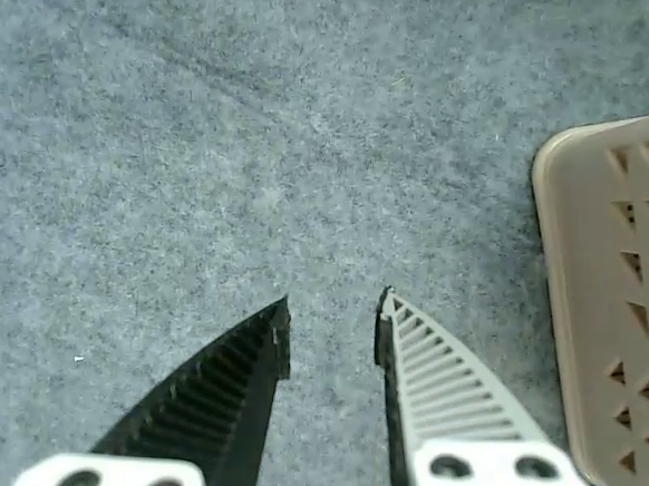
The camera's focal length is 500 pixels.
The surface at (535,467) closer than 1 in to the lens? Nope
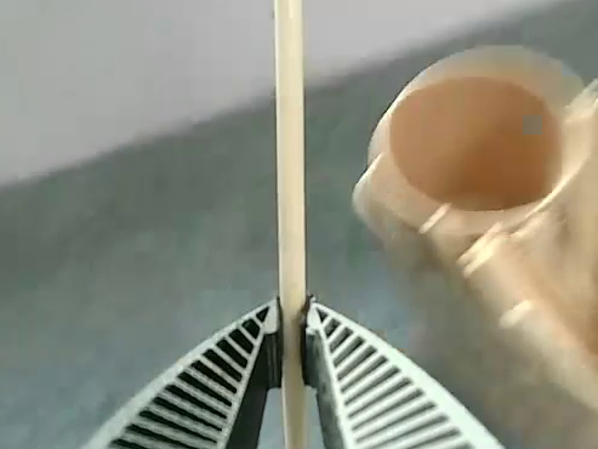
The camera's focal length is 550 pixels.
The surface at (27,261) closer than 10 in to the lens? Nope
